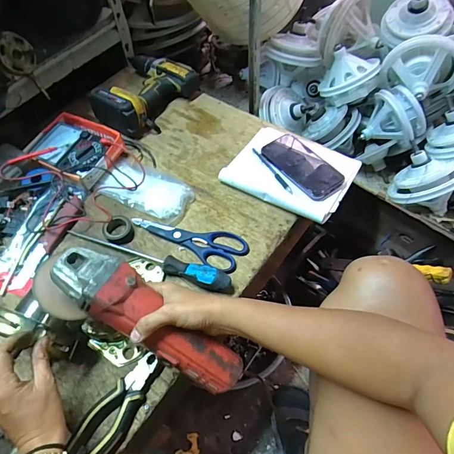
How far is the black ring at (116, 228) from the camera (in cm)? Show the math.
Edges: (102, 230), (134, 230)
Physical span parallel to the image plane ≈ 5.7 cm
Apparent span = 134 - 102 = 32 px
Focal length ≈ 360 px
Distance = focal length * physical span / apparent span = 360 * 5.7 / 32 = 64.1 cm
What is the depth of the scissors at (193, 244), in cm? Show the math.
Edges: (132, 219), (236, 261)
Physical span parallel to the image plane ≈ 19.7 cm
Apparent span = sqrt((236 - 132)^2 + (261 - 219)^2) = 112 px
Distance = focal length * physical span / apparent span = 360 * 19.7 / 112 = 63.3 cm
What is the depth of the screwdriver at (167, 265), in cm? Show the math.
Edges: (69, 233), (231, 280)
Physical span parallel to the image plane ≈ 27.9 cm
Apparent span = sqrt((231 - 69)^2 + (280 - 233)^2) = 169 px
Distance = focal length * physical span / apparent span = 360 * 27.9 / 169 = 59.4 cm
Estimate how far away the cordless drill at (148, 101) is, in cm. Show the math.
Edges: (176, 61), (110, 127)
Physical span parallel to the image plane ≈ 21.1 cm
Apparent span = sqrt((176 - 110)^2 + (127 - 61)^2) = 93 px
Distance = focal length * physical span / apparent span = 360 * 21.1 / 93 = 81.7 cm
